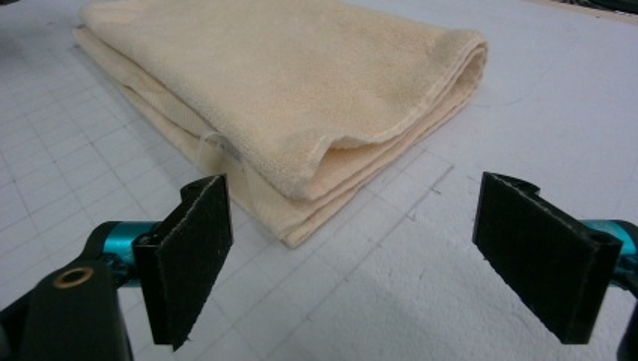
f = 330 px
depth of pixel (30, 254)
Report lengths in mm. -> Roughly 163mm.
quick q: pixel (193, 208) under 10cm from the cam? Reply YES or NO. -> YES.
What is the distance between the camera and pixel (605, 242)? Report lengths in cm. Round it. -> Roughly 6cm.
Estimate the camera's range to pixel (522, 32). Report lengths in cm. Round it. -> Roughly 29cm.
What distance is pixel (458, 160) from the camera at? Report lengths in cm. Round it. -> Roughly 19cm.
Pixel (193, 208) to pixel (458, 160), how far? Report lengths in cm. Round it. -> Roughly 16cm.
